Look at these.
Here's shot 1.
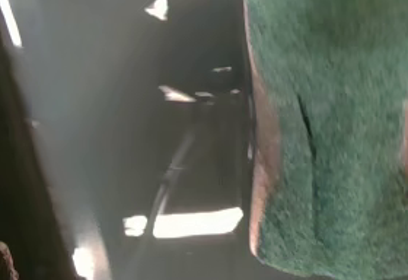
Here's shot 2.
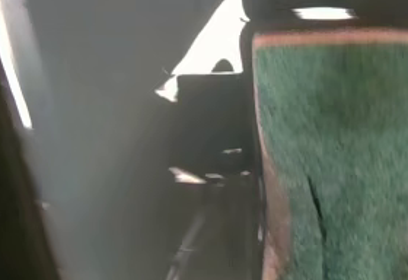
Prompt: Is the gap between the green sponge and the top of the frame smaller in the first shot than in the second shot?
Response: Yes.

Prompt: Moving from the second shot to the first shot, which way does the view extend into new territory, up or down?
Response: Down.

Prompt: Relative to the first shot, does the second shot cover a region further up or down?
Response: Up.

